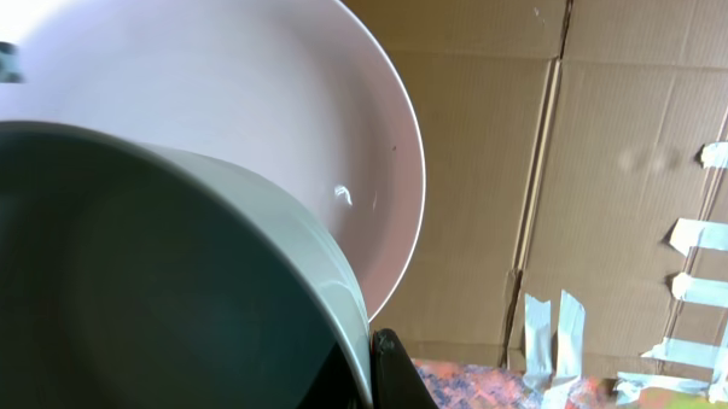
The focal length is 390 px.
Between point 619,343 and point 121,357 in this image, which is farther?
point 619,343

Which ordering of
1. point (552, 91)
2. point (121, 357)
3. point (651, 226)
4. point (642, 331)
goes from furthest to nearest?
point (642, 331) → point (651, 226) → point (552, 91) → point (121, 357)

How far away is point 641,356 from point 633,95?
0.52 metres

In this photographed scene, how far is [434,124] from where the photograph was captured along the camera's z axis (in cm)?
66.4

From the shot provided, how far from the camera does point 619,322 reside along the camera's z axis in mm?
755

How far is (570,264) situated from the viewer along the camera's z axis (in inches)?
28.59

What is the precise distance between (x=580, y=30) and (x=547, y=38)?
5.1 centimetres

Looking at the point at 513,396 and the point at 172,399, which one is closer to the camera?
the point at 172,399

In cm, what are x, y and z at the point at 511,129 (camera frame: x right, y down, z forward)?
(25.0, -12.7, 66.1)

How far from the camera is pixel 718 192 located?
67.6 cm

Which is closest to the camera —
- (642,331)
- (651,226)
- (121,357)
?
(121,357)

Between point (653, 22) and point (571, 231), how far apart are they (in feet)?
1.18

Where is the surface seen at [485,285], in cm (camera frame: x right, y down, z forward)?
(23.3, 15.4, 74.4)

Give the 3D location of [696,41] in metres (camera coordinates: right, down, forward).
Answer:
(0.527, -0.259, 0.612)

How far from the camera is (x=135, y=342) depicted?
0.412 feet

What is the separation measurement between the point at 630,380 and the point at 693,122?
0.52 m

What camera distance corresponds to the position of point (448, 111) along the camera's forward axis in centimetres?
65.6

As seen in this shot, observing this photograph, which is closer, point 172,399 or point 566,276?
point 172,399

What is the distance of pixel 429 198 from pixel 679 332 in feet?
1.87

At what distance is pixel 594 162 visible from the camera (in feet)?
2.20

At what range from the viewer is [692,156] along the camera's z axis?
0.66 meters

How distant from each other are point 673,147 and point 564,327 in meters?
0.38

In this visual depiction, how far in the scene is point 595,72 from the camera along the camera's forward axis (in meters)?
0.63
